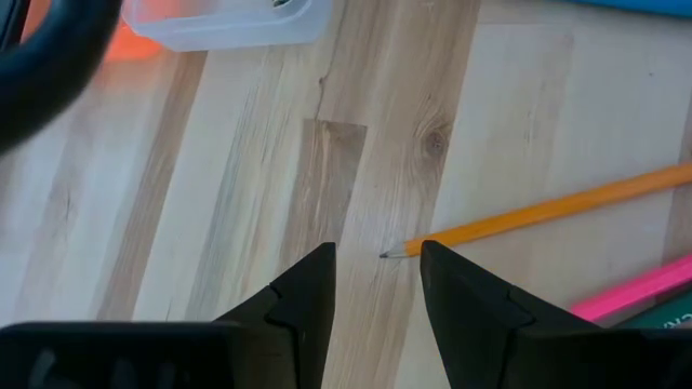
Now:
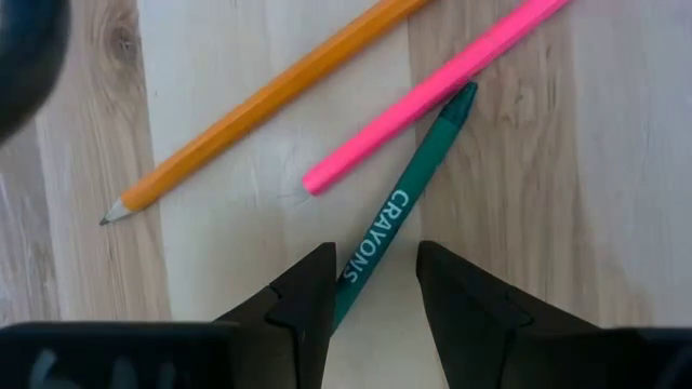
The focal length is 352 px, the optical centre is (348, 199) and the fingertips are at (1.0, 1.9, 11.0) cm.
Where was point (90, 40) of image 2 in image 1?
[412, 135]
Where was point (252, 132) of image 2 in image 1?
[514, 231]
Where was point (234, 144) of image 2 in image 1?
[496, 235]
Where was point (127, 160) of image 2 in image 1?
[410, 219]
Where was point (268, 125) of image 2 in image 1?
[528, 230]
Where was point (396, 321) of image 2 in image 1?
out of view
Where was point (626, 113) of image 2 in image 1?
out of view
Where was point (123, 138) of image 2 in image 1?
[413, 204]
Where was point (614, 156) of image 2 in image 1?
out of view
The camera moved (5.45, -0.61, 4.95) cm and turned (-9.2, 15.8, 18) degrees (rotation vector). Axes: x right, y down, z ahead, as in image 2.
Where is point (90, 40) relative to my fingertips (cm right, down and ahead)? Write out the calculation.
Same point in image 1: (412, 135)
Lens distortion: small
Without the rotation = (412, 135) rotated by (9.2, -15.8, -18) degrees = (283, 73)
Shift in x = 283 − 90 = 193 px
Pixels from centre = 283 − 348 = -65 px
Depth = (focal length × move right − pixels from centre × move ahead) ÷ shift = (352 × 5.45 − (-65) × 4.95) ÷ 193 = (1918.4 − (-321.75)) ÷ 193 = 2240.15 ÷ 193 = 11.6 cm
Right of the camera = (x − centre x) × depth ÷ focal length = (90 − 348) × 11.6 ÷ 352 = -8.5 cm
Down from the camera = (y − centre y) × depth ÷ focal length = (40 − 199) × 11.6 ÷ 352 = -5.2 cm
From the fingertips = (right, down, depth) − fingertips = (-8.5, -5.2, 11.6) − (1.0, 1.9, 11.0) = (-9.5, -7.1, 0.6) cm
Between the fingers? no
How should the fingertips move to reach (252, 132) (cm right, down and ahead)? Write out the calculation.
Same point in image 1: (514, 231)
Lens distortion: small
Without the rotation = (514, 231) rotated by (9.2, -15.8, -18) degrees = (402, 140)
Shift in x = 402 − 252 = 150 px
Pixels from centre = 402 − 348 = 54 px
Depth = (focal length × move right − pixels from centre × move ahead) ÷ shift = (352 × 5.45 − 54 × 4.95) ÷ 150 = (1918.4 − 267.3) ÷ 150 = 1651.1 ÷ 150 = 11.0 cm
Right of the camera = (x − centre x) × depth ÷ focal length = (252 − 348) × 11.0 ÷ 352 = -3.0 cm
Down from the camera = (y − centre y) × depth ÷ focal length = (132 − 199) × 11.0 ÷ 352 = -2.1 cm
From the fingertips = (right, down, depth) − fingertips = (-3.0, -2.1, 11.0) − (1.0, 1.9, 11.0) = (-4.0, -4.0, 0.0) cm
Between the fingers? no
